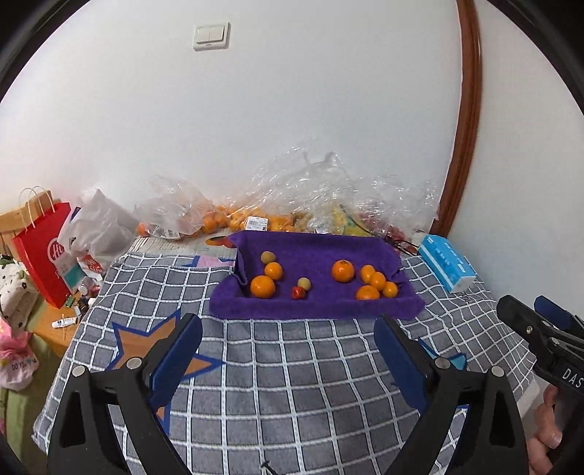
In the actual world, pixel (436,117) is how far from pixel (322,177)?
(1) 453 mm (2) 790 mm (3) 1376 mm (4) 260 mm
1
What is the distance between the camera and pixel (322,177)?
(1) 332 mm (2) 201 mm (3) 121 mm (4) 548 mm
4
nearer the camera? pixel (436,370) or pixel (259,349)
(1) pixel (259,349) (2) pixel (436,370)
2
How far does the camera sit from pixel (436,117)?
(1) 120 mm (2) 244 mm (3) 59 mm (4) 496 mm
4
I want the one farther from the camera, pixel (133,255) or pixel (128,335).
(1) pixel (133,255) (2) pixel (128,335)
1
